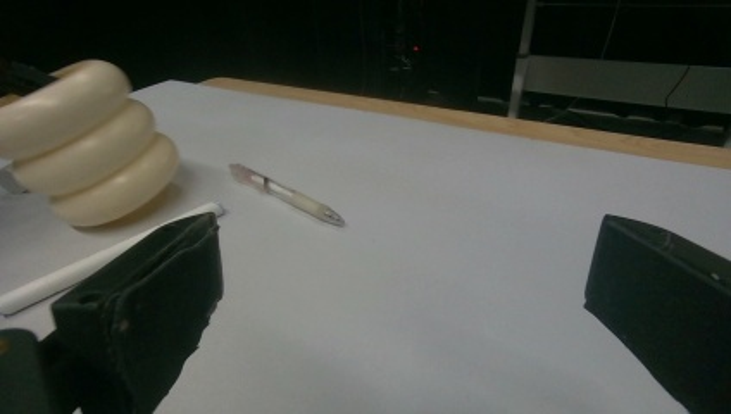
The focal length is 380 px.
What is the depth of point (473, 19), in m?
1.657
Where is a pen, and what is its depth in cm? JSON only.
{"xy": [245, 175], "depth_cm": 34.2}
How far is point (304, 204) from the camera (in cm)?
29.5
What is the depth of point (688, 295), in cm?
6.5
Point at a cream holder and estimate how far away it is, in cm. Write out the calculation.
Position in the image: (92, 157)
Edge pixels: (26, 187), (142, 105)
Size in pixels = √((142 − 26)² + (187 − 105)²) = 142 px
Physical size ≈ 9.7 cm
Depth = focal length × physical size / size in pixels = 380 × 9.7 / 142 = 26.0 cm
